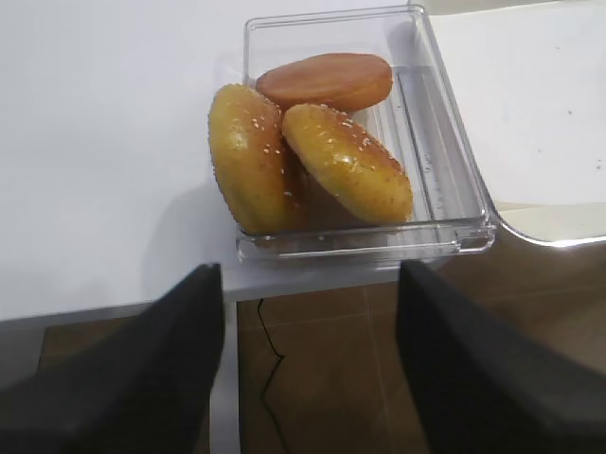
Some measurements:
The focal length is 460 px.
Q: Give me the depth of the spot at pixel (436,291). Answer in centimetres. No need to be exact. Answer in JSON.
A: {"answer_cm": 10}
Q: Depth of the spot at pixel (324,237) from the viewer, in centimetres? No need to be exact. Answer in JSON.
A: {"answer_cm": 24}
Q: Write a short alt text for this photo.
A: Bread-like items in a clear container
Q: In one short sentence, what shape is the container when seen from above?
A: It is roughly rectangular.
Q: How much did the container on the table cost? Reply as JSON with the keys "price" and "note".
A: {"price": null, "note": "The photo doesn't show what the container cost."}
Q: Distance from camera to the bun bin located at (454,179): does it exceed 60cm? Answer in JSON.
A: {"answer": false}
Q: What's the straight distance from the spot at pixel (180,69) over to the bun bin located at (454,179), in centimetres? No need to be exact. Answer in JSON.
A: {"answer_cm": 24}
